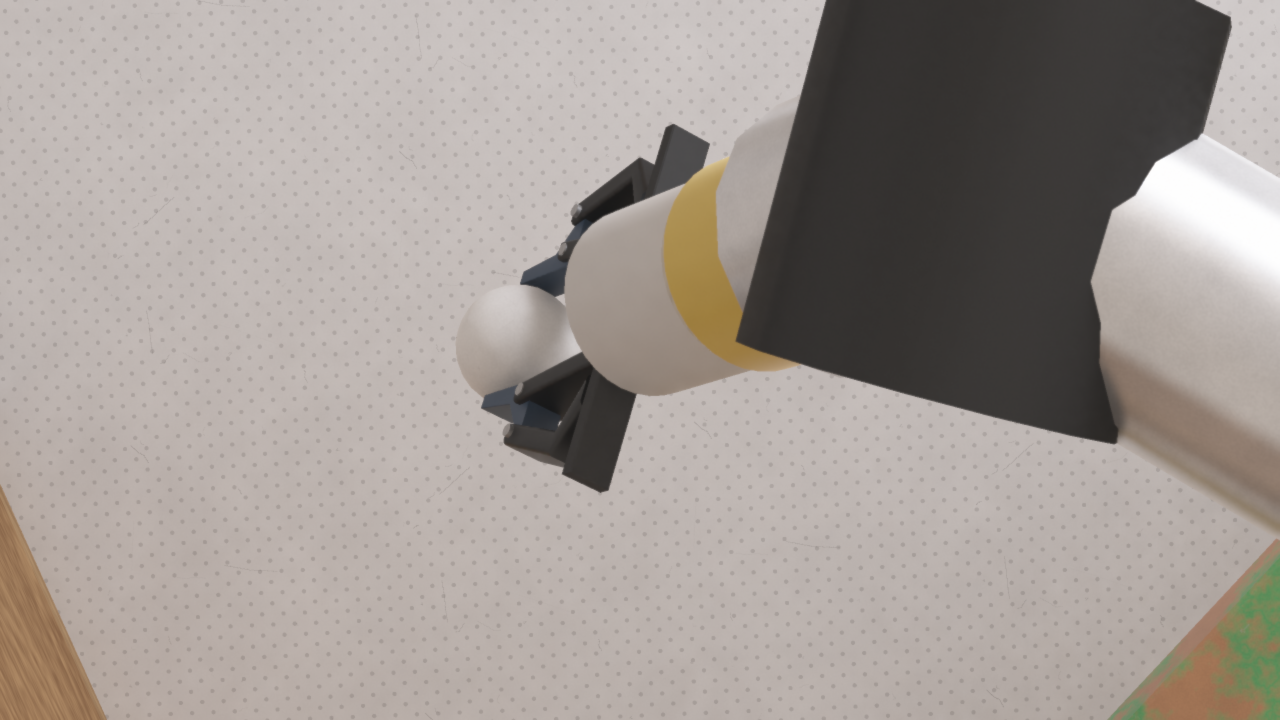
Straight-line distance, the ball near [512, 337] to pixel [531, 278]? (in inches)
Approx. 1.1 in.
How far off is pixel [961, 33] from whoever took this picture? (in inches)
Approx. 30.1 in.
If you stretched a string from pixel [181, 272] straight to pixel [961, 33], how long would it be? (in inches)
Approx. 48.3 in.
What distance is the ball near [512, 337] from the camera at? (in inches)
Approx. 39.7 in.
So how far away from us is pixel [531, 278] in this picture? (in inches)
Approx. 40.4 in.
What's the range from the camera to pixel [181, 272]? (in inches)
Approx. 76.1 in.
Checking: how far is pixel [501, 701] from my camera right now? (in inches)
Approx. 76.6 in.
